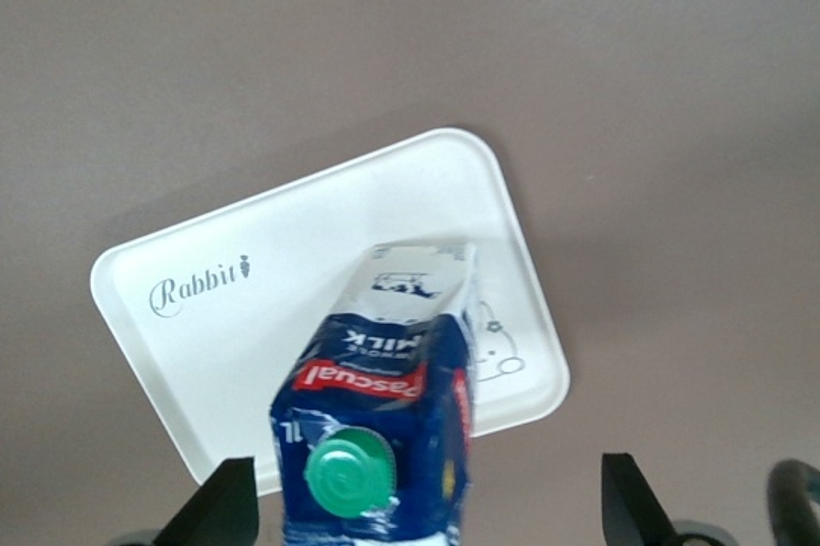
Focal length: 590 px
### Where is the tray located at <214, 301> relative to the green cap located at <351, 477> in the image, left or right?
Left

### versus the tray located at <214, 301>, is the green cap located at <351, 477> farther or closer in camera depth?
Closer

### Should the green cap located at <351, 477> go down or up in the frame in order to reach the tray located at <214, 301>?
Up

